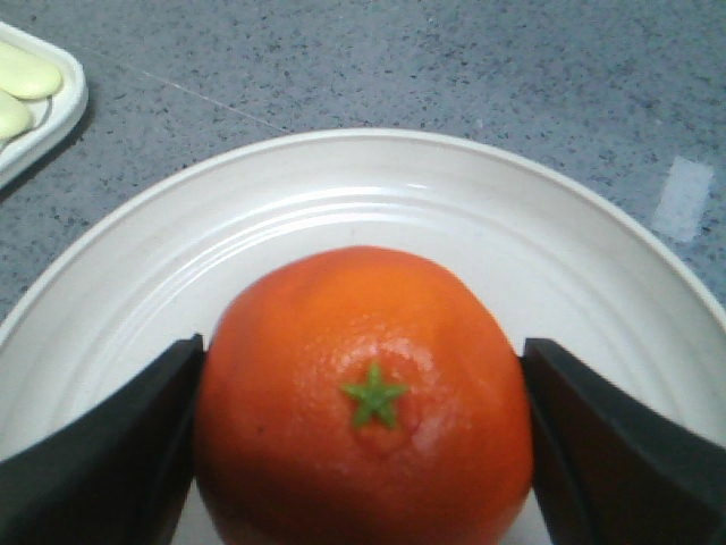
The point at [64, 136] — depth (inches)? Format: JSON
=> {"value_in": 8.8}
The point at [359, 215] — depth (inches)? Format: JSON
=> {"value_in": 7.3}
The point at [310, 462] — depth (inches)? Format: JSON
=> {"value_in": 3.2}
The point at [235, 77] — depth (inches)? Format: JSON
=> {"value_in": 9.5}
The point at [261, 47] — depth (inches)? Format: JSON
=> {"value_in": 10.0}
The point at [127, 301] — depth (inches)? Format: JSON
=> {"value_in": 6.5}
